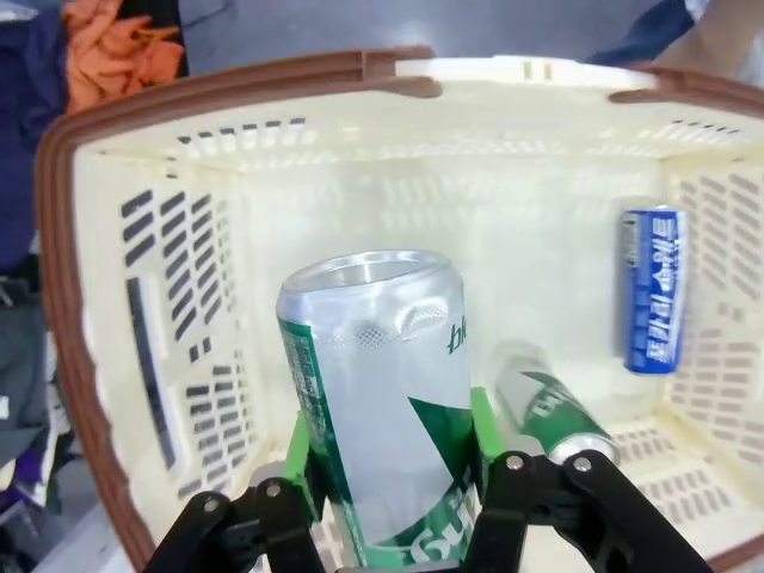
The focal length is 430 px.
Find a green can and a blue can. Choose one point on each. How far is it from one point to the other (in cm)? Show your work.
Green can: pixel (382, 407), depth ≈ 11.0 cm
Blue can: pixel (653, 290), depth ≈ 28.1 cm
Offset in the image plane ≈ 20.4 cm
Depth offset = 28.1 − 11.0 = 17.1 cm
Total distance = √(offset in the image plane² + depth offset²) = √(20.4² + 17.1²) = 26.6 cm
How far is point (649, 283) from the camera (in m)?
0.281
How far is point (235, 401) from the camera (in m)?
0.302
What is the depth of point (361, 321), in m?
0.105
